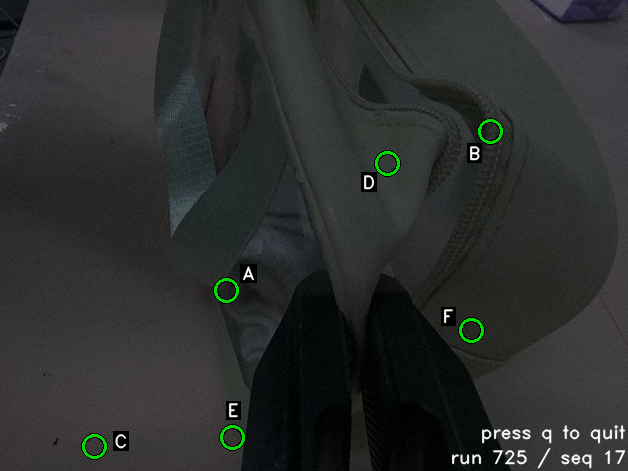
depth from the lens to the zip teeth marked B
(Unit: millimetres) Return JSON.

{"value_mm": 79}

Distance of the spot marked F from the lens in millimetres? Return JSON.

{"value_mm": 111}

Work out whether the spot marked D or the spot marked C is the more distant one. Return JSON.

{"value": "spot marked C"}

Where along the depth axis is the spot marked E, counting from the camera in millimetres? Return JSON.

{"value_mm": 169}

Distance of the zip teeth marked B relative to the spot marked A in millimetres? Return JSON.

{"value_mm": 113}

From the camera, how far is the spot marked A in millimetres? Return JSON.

{"value_mm": 159}

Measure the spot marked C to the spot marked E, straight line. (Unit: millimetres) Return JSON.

{"value_mm": 54}

